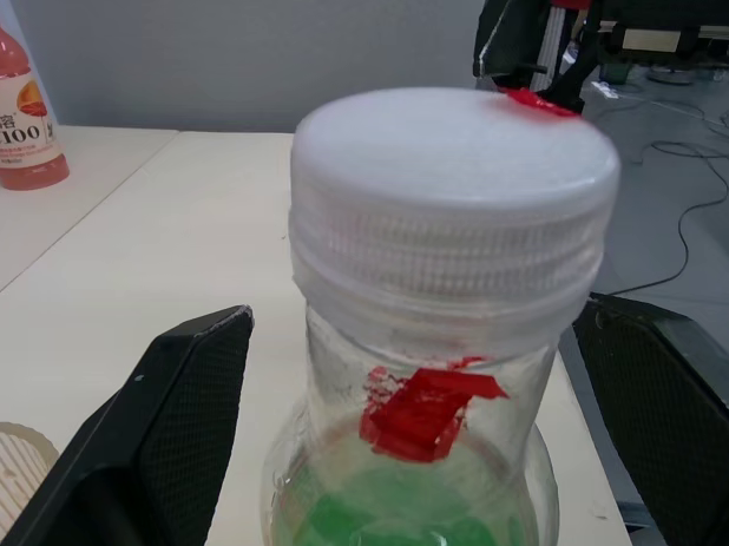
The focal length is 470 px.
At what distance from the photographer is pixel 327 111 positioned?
0.067 m

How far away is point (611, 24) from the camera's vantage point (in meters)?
0.172

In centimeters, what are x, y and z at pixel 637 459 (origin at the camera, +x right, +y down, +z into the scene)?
(4.4, 3.0, 7.3)

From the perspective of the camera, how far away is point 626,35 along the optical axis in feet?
0.562

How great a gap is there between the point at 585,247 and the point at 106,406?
0.066 m

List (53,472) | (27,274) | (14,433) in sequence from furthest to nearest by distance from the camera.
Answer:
(27,274), (14,433), (53,472)

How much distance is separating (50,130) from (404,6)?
0.407 meters

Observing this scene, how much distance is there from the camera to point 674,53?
0.164 metres

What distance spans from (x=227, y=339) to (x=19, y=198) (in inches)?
19.06

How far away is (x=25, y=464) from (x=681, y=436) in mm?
166

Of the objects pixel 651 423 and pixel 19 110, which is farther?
pixel 19 110

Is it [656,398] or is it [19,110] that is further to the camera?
[19,110]

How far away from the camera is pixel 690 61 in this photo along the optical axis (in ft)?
0.530

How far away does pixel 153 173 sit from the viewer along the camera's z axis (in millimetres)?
498

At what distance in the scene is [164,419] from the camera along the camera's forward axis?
6.1 cm

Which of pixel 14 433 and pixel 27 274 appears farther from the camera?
pixel 27 274

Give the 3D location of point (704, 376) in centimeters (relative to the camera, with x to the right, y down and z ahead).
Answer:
(4.6, 1.4, 6.2)

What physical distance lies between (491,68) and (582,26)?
0.226 ft

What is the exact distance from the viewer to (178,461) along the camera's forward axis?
0.209 feet

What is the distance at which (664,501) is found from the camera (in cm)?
6.7

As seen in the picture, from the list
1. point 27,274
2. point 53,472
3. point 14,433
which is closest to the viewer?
point 53,472

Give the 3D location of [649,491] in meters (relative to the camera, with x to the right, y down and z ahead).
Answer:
(0.043, 0.033, 0.070)

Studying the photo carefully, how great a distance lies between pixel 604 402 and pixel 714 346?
22 mm
